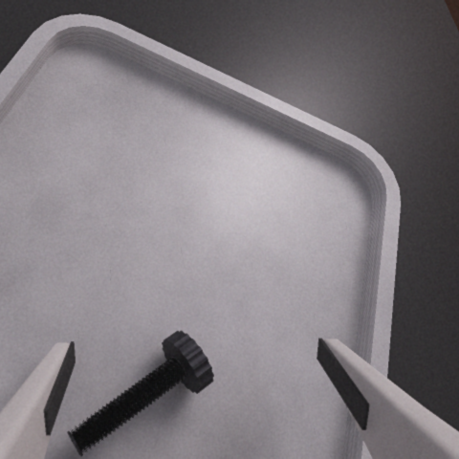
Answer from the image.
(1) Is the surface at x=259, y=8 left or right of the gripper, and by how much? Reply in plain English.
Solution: Estimate: 0.045 meters to the right.
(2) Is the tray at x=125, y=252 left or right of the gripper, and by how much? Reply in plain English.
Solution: Estimate: 0.024 meters to the left.
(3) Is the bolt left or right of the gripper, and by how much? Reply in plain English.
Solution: Estimate: 0.015 meters to the left.
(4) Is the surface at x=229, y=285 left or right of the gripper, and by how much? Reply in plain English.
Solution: Estimate: 0.015 meters to the right.
